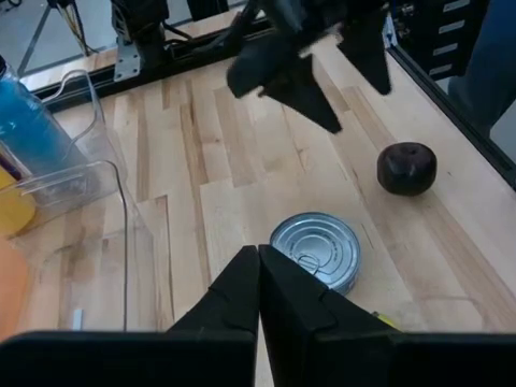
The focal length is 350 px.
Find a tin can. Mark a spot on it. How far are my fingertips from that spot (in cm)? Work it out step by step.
Where the fingertips would meet: at (259, 257), depth ≈ 11.0 cm
Tin can: at (313, 237), depth ≈ 33.5 cm
Ahead = object depth − fingertip depth = 33.5 − 11.0 = 22.5 cm
Right of the fingertips ≈ 7.3 cm
Down from the fingertips ≈ 2.0 cm
Distance = √(ahead² + right² + down²) = √(22.5² + 7.3² + 2.0²) = 23.7 cm
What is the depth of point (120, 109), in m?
0.60
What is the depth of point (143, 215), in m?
0.44
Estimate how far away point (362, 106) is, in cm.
46.7
